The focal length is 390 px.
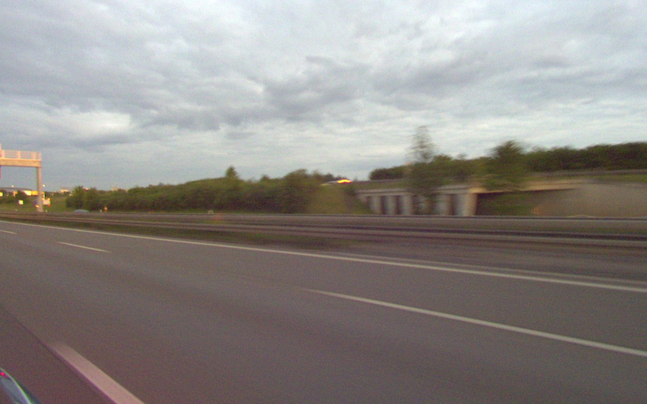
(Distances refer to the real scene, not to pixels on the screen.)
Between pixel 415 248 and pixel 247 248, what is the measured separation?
654 cm

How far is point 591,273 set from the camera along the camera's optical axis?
8341 mm

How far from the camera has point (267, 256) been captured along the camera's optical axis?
505 inches

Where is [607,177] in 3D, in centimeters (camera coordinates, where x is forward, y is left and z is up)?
(4845, -3601, 300)

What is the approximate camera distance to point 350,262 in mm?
10937

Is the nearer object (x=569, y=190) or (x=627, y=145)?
(x=569, y=190)

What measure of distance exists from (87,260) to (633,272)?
14696mm

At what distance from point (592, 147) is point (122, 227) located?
67.7 meters

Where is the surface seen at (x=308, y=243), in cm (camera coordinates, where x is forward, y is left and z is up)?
(1542, 58, -158)

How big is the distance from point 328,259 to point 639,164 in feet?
218

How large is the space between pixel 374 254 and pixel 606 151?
65956 millimetres

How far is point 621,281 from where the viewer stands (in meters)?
7.45

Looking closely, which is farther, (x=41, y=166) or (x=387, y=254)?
(x=41, y=166)

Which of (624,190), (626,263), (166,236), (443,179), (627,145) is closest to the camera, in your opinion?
(626,263)

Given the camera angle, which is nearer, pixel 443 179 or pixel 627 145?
pixel 443 179

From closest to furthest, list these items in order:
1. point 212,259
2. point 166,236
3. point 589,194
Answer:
point 212,259
point 166,236
point 589,194

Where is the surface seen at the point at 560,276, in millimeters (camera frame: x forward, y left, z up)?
(8074, -4997, -1527)

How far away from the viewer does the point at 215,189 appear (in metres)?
76.6

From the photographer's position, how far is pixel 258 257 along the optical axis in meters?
12.4

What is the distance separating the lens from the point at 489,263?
10.1 m

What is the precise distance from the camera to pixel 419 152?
4076 cm

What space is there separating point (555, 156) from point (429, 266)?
66432 millimetres

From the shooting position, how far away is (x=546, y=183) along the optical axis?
50696 millimetres
